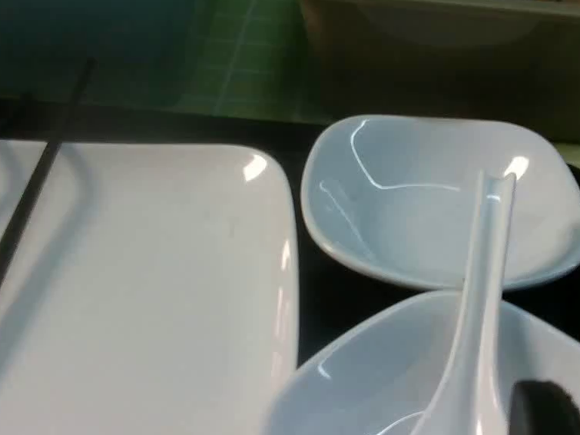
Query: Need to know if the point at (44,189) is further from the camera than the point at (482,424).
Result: Yes.
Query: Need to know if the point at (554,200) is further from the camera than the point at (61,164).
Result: No.
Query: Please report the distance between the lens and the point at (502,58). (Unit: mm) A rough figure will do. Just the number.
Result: 335
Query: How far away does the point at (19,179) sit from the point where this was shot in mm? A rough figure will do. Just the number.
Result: 338
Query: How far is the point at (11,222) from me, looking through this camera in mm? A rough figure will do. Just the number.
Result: 314
